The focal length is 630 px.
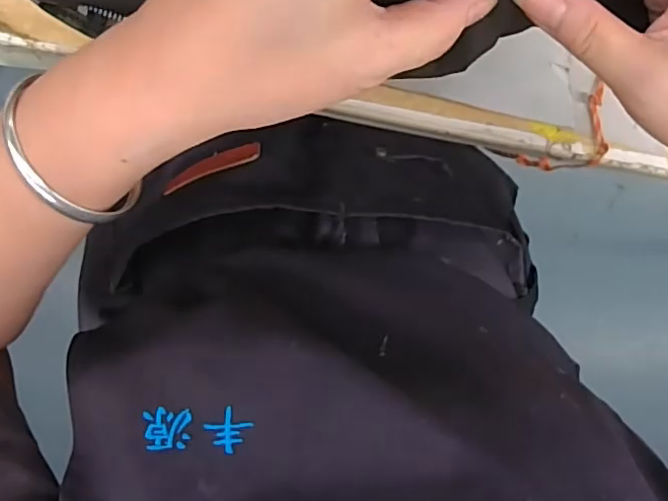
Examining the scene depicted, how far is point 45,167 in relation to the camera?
0.179 meters

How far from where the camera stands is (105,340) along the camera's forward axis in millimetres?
248

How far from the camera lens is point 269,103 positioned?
17.2 centimetres

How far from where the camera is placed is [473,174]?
44.2 centimetres

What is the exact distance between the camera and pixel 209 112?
169 mm

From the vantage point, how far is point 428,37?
0.186 metres
